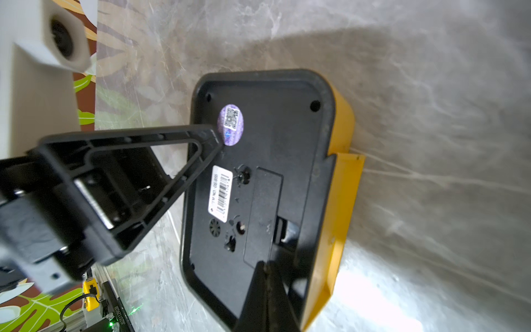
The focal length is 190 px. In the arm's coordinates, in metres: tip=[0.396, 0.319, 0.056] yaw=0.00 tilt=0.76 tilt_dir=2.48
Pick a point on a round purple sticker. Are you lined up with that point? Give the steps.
Round purple sticker: at (231, 116)
Going straight down, the gripper lands at: (302, 242)
Offset right in the image: about -0.030 m
Offset up in the image: about 0.077 m
Image right, in the arm's axes = (cos(yaw), sin(yaw)) = (cos(0.00), sin(0.00)) = (1.000, 0.000)
Image up, in the arm's axes = (-sin(yaw), cos(yaw)) = (0.000, 1.000)
Move = offset right * image right + offset up * image up = -0.030 * (1.000, 0.000) + 0.077 * (0.000, 1.000) = (-0.030, 0.077) m
Target = tip + move = (0.396, 0.319) + (-0.030, 0.077) = (0.366, 0.396) m
Length of the move = sqrt((-0.030)^2 + 0.077^2) = 0.083 m
Lined up (within 0.02 m)? 0.083 >= 0.02, so no
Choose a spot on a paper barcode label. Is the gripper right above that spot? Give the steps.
Paper barcode label: at (222, 175)
Going straight down, the gripper lands at: (302, 242)
Offset right in the image: about -0.039 m
Offset up in the image: about 0.044 m
Image right, in the arm's axes = (cos(yaw), sin(yaw)) = (cos(0.00), sin(0.00)) = (1.000, 0.000)
Image up, in the arm's axes = (-sin(yaw), cos(yaw)) = (0.000, 1.000)
Move = offset right * image right + offset up * image up = -0.039 * (1.000, 0.000) + 0.044 * (0.000, 1.000) = (-0.039, 0.044) m
Target = tip + move = (0.396, 0.319) + (-0.039, 0.044) = (0.357, 0.363) m
Length of the move = sqrt((-0.039)^2 + 0.044^2) = 0.059 m
Lined up (within 0.02 m)? 0.059 >= 0.02, so no
